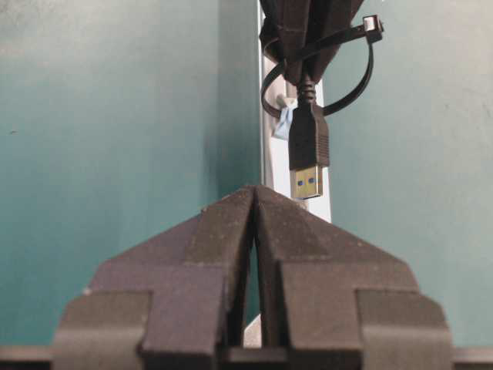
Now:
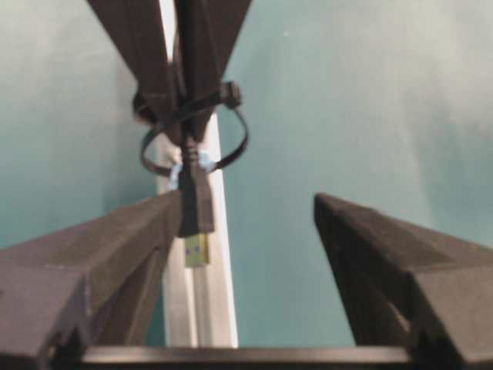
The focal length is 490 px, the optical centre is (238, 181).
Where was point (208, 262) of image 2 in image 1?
[321, 193]
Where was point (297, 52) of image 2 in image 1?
[392, 19]
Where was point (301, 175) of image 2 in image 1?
[391, 135]
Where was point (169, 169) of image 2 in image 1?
[279, 110]
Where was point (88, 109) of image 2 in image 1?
[191, 55]
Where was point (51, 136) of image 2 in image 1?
[155, 76]
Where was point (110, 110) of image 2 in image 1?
[211, 57]
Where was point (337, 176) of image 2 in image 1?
[426, 139]
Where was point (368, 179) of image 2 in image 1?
[456, 145]
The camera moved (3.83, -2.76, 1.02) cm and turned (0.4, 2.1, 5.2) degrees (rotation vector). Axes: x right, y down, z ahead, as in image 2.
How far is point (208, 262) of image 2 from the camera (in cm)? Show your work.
Match in image 1: (321, 193)
Lens distortion: small
Corrected for the turn = (321, 193) rotated by (-0.4, -2.1, -5.2) degrees = (304, 190)
Disparity in x = 304 - 208 = 96 px
Pixels from centre = 304 - 238 = 66 px
Depth = (focal length * move right - pixels from centre * move ahead) / disparity = (490 * 3.83 - 66 * 1.02) / 96 = (1876.7 - 67.32) / 96 = 1809.38 / 96 = 18.8 cm
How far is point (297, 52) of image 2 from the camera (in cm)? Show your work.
Match in image 1: (392, 19)
Lens distortion: small
Corrected for the turn = (392, 19) rotated by (-0.4, -2.1, -5.2) degrees = (357, 12)
Disparity in x = 357 - 297 = 60 px
Pixels from centre = 357 - 238 = 119 px
Depth = (focal length * move right - pixels from centre * move ahead) / disparity = (490 * 3.83 - 119 * 1.02) / 60 = (1876.7 - 121.38) / 60 = 1755.32 / 60 = 29.3 cm
